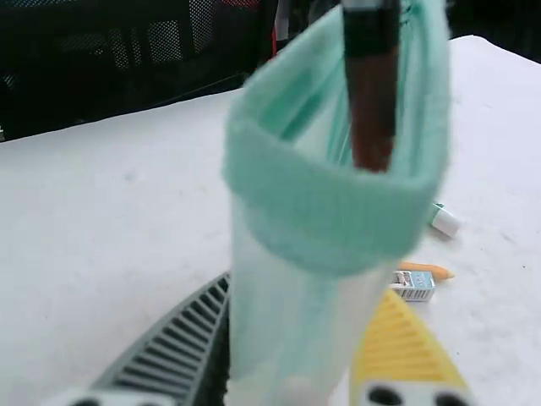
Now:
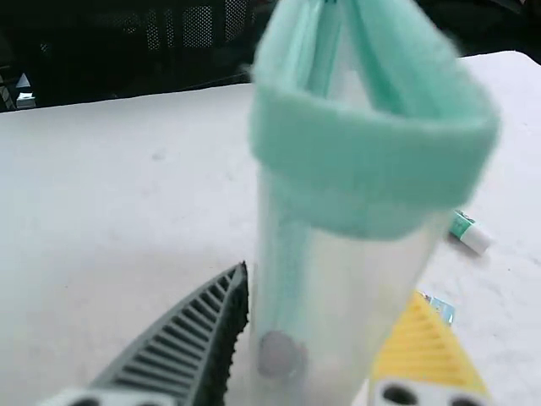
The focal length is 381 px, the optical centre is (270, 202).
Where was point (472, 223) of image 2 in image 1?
[441, 208]
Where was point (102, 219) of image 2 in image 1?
[79, 243]
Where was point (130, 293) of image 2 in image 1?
[112, 314]
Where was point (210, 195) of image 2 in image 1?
[185, 208]
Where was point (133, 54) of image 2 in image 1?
[99, 77]
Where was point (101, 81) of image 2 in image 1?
[69, 107]
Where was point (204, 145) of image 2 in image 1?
[176, 159]
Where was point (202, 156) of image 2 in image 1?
[175, 170]
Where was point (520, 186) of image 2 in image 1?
[486, 167]
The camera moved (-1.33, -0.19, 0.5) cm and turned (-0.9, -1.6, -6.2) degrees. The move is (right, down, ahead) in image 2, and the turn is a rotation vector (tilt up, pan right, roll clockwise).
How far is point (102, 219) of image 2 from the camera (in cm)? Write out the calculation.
Same point in image 1: (79, 243)
Lens distortion: small
Corrected for the turn = (79, 243) rotated by (0.9, 1.6, 6.2) degrees = (89, 216)
Parallax in x = 89 - 102 = -13 px
Pixels from centre = 89 - 270 = -181 px
Depth = (focal length * move right - pixels from centre * move ahead) / parallax = (381 * (-1.33) - (-181) * 0.5) / (-13) = (-506.73 - (-90.5)) / (-13) = -416.23 / (-13) = 32.0 cm
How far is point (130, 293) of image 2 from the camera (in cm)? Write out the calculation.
Same point in image 1: (112, 314)
Lens distortion: small
Corrected for the turn = (112, 314) rotated by (0.9, 1.6, 6.2) degrees = (114, 289)
Parallax in x = 114 - 130 = -16 px
Pixels from centre = 114 - 270 = -156 px
Depth = (focal length * move right - pixels from centre * move ahead) / parallax = (381 * (-1.33) - (-156) * 0.5) / (-16) = (-506.73 - (-78)) / (-16) = -428.73 / (-16) = 26.8 cm
